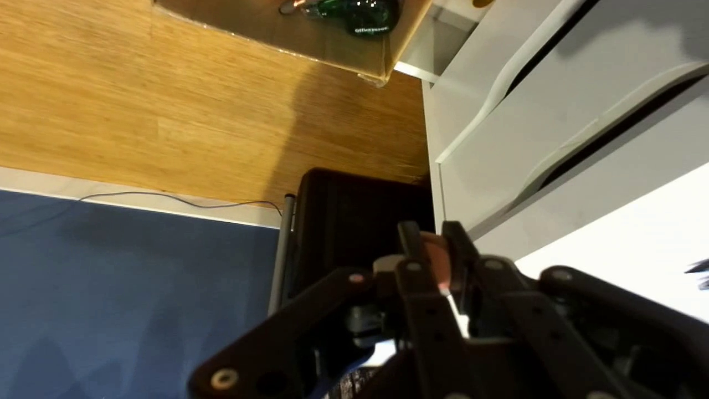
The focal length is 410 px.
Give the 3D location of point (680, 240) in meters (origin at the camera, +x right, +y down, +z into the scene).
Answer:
(0.186, 0.022, 0.234)

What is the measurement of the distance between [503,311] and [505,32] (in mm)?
312

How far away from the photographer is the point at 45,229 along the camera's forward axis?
1339mm

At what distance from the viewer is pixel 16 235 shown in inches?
51.14

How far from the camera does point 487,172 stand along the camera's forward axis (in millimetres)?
323

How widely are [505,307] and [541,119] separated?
0.221 metres

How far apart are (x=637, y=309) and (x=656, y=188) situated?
0.118m

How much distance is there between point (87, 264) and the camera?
4.282 ft

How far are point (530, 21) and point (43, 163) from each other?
1.651 metres

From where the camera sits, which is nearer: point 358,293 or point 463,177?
point 358,293

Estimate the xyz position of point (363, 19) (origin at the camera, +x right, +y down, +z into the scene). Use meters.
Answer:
(0.005, -0.164, 0.365)

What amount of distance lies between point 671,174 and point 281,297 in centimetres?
115.3

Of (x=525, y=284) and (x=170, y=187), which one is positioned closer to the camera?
(x=525, y=284)

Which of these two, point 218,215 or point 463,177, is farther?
point 218,215

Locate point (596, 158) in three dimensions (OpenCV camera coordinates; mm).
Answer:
(134, -24, 228)

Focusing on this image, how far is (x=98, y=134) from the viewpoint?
128.6cm

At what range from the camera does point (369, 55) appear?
0.386m

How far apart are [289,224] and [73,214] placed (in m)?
0.744

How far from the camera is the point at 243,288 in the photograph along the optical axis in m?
1.408

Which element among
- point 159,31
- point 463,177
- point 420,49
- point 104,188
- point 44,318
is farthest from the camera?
point 104,188

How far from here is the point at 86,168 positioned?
1435 mm

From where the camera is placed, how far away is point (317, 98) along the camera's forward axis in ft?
3.746

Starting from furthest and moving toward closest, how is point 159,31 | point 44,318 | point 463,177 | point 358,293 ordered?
1. point 44,318
2. point 159,31
3. point 463,177
4. point 358,293
